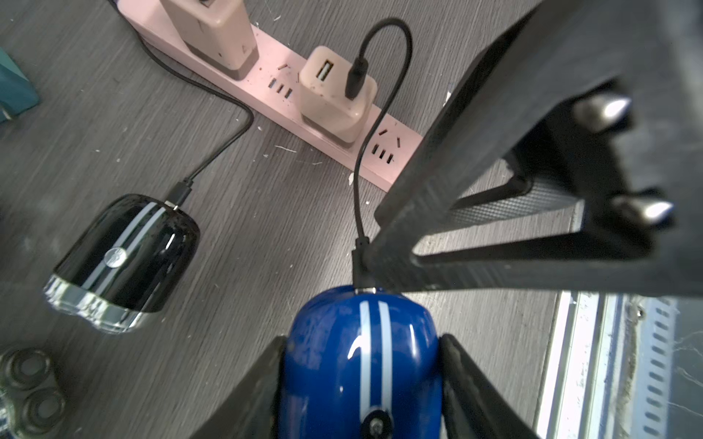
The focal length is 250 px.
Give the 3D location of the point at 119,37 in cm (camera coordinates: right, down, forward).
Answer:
(-18.1, -12.3, 18.6)

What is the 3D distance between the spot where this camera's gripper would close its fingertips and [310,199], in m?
0.121

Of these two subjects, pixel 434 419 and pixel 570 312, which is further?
pixel 570 312

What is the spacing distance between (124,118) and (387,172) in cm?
19.4

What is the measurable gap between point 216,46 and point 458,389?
7.65 inches

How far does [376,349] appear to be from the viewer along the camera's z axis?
2.62 inches

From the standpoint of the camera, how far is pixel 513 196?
9.4 centimetres

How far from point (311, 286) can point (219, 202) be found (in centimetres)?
8.9

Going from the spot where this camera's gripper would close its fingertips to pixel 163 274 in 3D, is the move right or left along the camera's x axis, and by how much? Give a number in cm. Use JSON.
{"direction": "left", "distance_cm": 11.5}

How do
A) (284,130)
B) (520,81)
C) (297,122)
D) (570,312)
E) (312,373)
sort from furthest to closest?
(570,312) > (284,130) > (297,122) > (312,373) > (520,81)

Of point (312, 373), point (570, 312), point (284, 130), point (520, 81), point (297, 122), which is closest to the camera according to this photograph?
point (520, 81)

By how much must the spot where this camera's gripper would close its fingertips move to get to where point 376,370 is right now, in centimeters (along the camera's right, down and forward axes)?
(0.5, -1.1, -3.0)

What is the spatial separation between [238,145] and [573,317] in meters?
0.323

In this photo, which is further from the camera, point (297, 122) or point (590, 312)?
point (590, 312)

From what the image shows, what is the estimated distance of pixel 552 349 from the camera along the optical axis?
0.215 metres

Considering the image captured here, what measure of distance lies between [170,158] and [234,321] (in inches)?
4.73

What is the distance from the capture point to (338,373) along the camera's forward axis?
0.064 metres

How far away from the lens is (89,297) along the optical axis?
5.11 inches

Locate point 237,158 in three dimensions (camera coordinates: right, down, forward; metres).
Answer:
(-0.092, -0.038, 0.188)

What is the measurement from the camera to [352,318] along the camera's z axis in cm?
6.9

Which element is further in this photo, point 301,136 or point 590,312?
point 590,312

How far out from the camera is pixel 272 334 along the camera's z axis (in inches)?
6.79

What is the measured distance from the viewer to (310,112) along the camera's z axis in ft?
0.512

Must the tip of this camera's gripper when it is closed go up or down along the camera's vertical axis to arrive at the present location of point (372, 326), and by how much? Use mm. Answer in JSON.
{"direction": "up", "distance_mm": 20}

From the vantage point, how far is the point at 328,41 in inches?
8.65

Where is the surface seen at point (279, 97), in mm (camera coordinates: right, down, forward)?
(-55, -75, 173)
